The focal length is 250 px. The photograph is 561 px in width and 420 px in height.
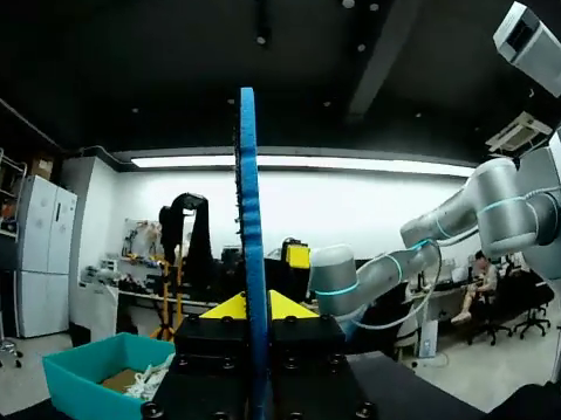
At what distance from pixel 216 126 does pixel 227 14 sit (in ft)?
5.487

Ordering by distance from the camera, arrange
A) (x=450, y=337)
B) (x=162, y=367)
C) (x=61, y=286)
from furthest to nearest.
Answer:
1. (x=450, y=337)
2. (x=61, y=286)
3. (x=162, y=367)

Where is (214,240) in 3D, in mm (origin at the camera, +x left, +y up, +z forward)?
(859, -407, 3172)

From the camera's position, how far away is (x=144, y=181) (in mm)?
3380

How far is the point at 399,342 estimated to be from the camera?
2.002 meters

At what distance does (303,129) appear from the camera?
10.698 feet

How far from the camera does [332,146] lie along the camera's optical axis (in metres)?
3.248

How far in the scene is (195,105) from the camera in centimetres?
312.3

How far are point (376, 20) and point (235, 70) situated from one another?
1.683 meters

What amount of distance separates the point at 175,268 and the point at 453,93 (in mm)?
4341

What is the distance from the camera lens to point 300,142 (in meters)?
3.238

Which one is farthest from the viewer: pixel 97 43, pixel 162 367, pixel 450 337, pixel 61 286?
pixel 450 337

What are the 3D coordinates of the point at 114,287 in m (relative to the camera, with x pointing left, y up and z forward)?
(1.989, -0.976, 2.409)

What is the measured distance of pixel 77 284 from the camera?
2.216 m

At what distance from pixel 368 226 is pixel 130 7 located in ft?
12.593

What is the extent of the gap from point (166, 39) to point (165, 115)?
1436 mm

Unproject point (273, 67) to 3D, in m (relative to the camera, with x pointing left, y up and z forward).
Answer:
(0.054, 1.633, 2.503)

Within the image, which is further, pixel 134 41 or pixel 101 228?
pixel 101 228

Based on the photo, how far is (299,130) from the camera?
3.257 metres

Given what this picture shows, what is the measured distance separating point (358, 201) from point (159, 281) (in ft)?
9.238

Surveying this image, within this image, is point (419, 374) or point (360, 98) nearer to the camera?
point (419, 374)

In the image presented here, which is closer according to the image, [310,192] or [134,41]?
[134,41]

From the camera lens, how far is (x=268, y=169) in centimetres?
348.6
